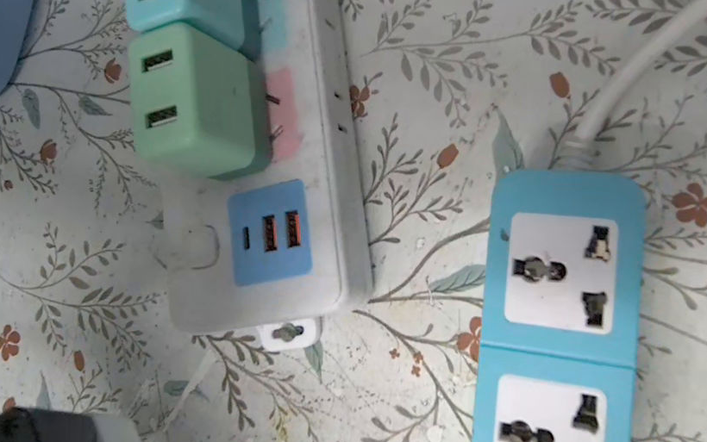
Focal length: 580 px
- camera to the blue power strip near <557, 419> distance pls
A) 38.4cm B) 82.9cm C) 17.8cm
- C)
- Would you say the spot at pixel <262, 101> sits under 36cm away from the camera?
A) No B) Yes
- B)
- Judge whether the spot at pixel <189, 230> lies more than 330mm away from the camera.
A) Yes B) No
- B)
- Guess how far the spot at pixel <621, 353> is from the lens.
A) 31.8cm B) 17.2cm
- B)
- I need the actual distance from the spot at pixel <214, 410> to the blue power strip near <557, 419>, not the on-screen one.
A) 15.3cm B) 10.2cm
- A)
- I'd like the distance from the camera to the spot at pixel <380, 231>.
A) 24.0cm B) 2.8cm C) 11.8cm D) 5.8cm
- A)
